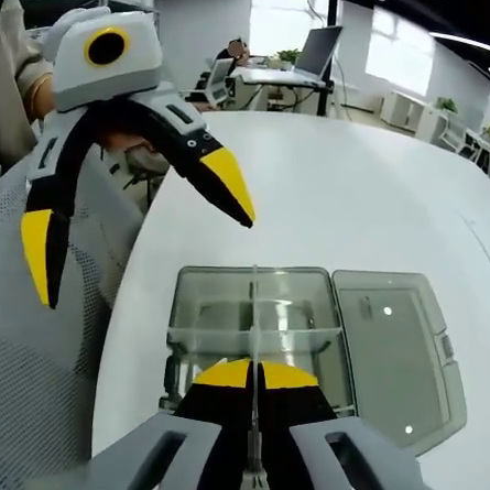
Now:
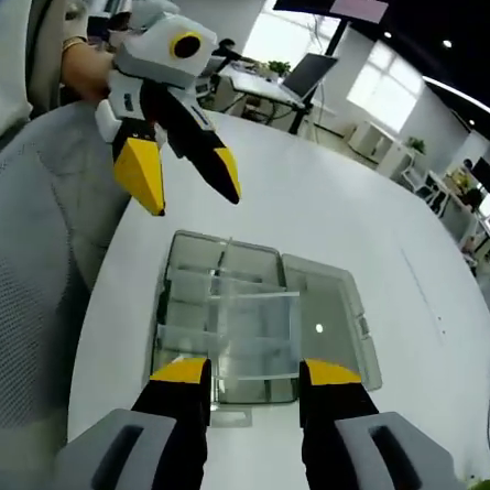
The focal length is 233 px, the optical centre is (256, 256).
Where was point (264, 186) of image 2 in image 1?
[300, 180]
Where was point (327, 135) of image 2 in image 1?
[357, 113]
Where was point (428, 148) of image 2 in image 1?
[458, 105]
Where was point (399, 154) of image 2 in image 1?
[432, 118]
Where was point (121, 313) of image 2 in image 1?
[137, 374]
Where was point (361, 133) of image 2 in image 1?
[390, 104]
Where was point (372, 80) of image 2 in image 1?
[384, 48]
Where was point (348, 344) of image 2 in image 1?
[428, 377]
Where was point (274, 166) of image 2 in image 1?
[308, 154]
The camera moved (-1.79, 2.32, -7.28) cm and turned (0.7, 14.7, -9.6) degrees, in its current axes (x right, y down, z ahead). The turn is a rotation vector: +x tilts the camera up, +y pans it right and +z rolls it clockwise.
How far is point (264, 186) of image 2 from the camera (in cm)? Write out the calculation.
Match in image 1: (300, 180)
Lens distortion: too large to triangulate
Depth ≈ 43.5 cm
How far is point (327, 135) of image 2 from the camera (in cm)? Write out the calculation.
Match in image 1: (357, 113)
Lens distortion: too large to triangulate
Depth ≈ 410.8 cm
